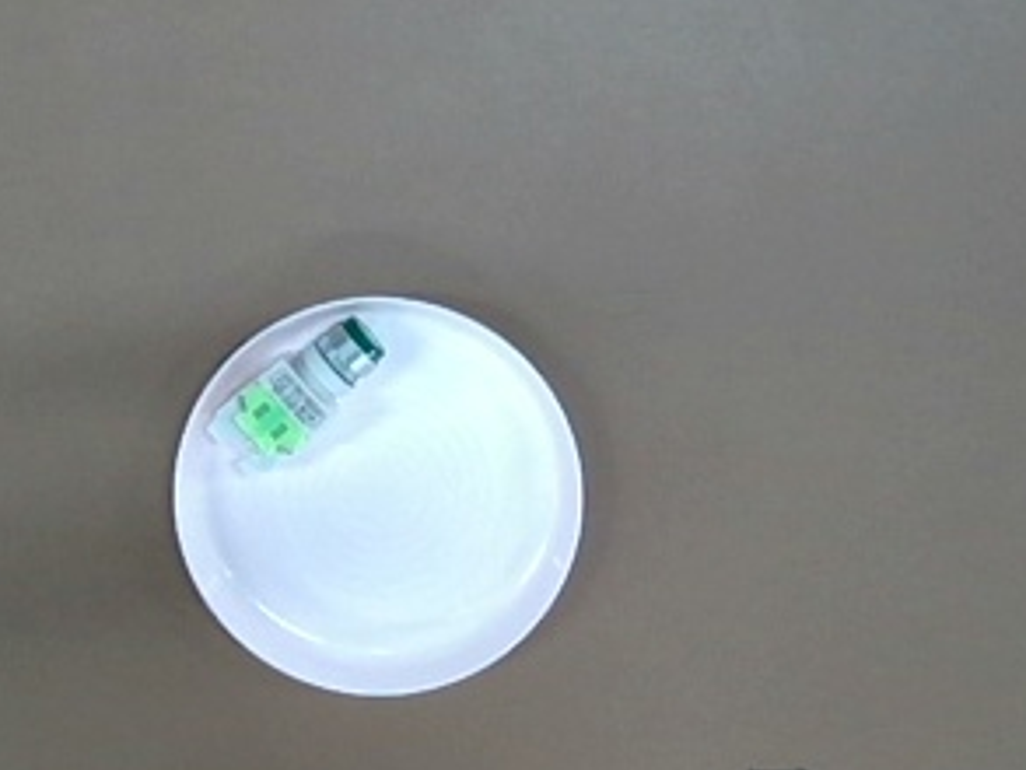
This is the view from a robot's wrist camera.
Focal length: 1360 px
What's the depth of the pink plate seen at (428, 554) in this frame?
Approximately 62.9 cm
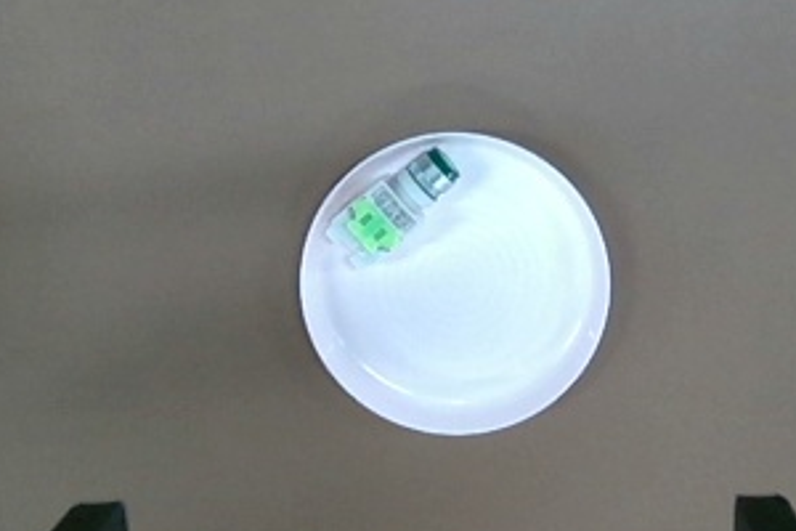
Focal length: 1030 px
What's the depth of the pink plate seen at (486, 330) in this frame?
Approximately 63.0 cm
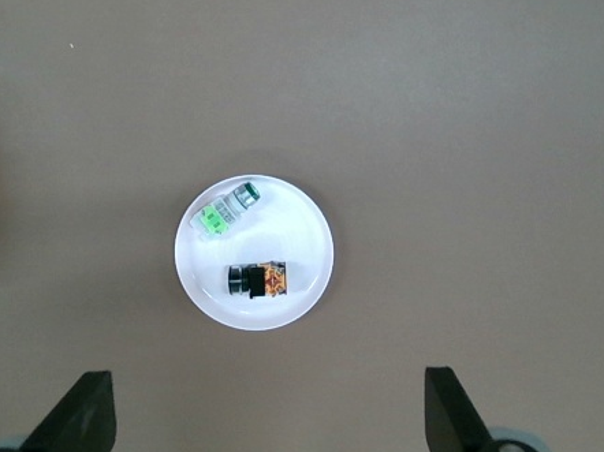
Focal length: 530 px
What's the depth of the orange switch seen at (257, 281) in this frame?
Approximately 60.6 cm
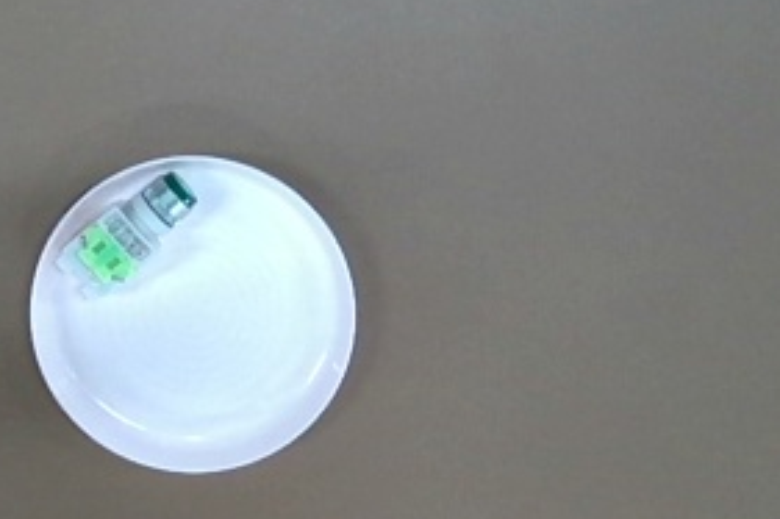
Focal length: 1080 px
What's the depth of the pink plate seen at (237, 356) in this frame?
Approximately 62.7 cm
